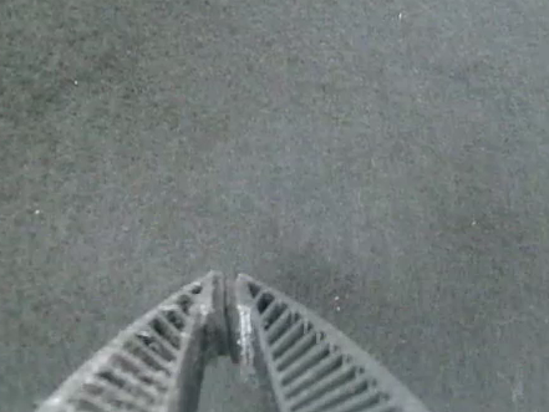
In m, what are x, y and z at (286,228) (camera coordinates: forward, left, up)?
(0.181, -0.004, -0.007)

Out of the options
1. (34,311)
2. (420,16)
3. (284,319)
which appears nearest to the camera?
(284,319)

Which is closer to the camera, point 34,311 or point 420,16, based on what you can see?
point 34,311

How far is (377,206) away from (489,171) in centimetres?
4.7

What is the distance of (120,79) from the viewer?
0.190m

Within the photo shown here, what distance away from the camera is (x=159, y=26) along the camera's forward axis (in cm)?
20.0

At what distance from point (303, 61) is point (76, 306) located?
11.4 centimetres

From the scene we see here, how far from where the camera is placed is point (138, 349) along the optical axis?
0.104 metres

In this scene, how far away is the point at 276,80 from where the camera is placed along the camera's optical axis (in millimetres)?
201

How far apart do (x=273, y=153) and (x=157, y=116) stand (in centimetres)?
4.0

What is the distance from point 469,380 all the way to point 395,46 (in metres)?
0.124

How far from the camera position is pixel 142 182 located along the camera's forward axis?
17.8 cm

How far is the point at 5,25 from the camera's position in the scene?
190 millimetres

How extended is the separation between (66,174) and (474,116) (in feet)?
0.477

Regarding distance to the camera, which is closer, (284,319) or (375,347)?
(284,319)

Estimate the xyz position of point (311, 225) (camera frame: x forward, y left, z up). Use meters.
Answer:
(0.183, -0.012, -0.007)

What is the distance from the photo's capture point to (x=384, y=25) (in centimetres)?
21.8

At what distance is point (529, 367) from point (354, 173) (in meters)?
0.085

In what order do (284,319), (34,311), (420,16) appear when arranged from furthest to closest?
(420,16) → (34,311) → (284,319)

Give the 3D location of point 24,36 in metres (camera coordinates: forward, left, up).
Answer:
(0.189, 0.082, 0.055)

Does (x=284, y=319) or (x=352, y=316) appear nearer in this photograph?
(x=284, y=319)

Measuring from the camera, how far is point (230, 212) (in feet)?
0.590

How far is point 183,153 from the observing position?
184 millimetres
